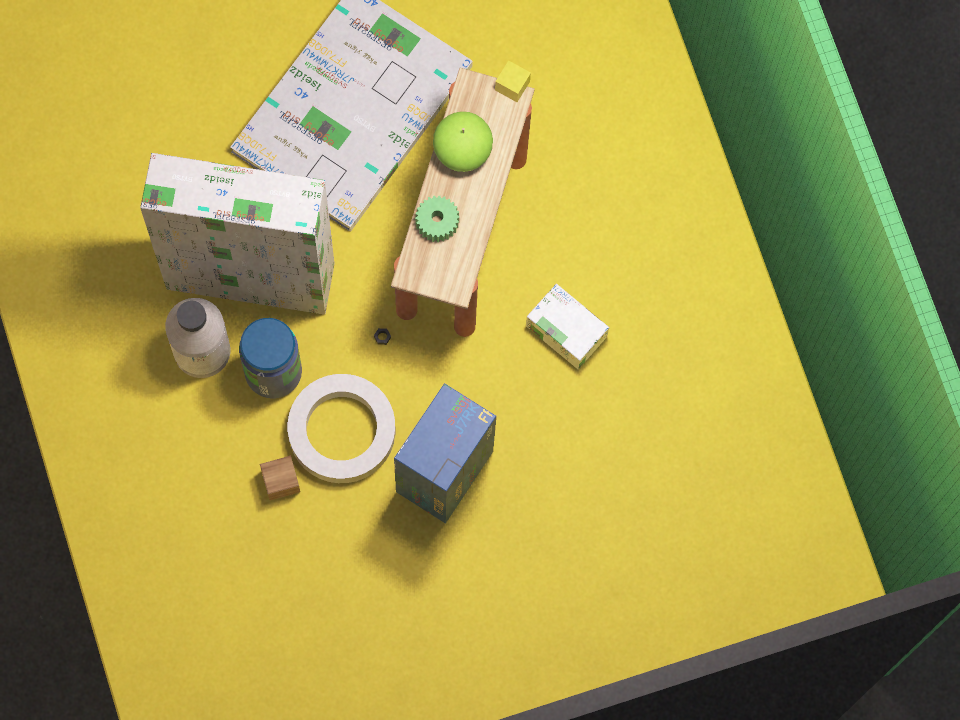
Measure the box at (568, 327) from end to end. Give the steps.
True size ~ 7.9 cm
Endpoints: (539, 303), (595, 349)
Apparent size = sqrt((595 - 539)**2 + (349 - 303)**2) = 72 px
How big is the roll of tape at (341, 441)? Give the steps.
True size ~ 11.8 cm
Endpoints: (341, 374), (341, 482)
Apparent size = 482 - 374 = 108 px
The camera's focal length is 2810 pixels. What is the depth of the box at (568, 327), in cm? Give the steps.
Depth = focal length * true size / apparent size = 2810 * 7.9 / 72 = 308.3 cm
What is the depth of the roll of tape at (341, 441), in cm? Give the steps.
Depth = focal length * true size / apparent size = 2810 * 11.8 / 108 = 307.0 cm
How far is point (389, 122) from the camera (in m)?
3.094
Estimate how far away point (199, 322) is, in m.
2.902
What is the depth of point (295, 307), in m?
3.045
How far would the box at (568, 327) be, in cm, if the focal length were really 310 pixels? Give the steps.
Depth = focal length * true size / apparent size = 310 * 7.9 / 72 = 34.0 cm
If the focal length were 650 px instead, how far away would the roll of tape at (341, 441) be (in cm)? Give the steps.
Depth = focal length * true size / apparent size = 650 * 11.8 / 108 = 71.0 cm
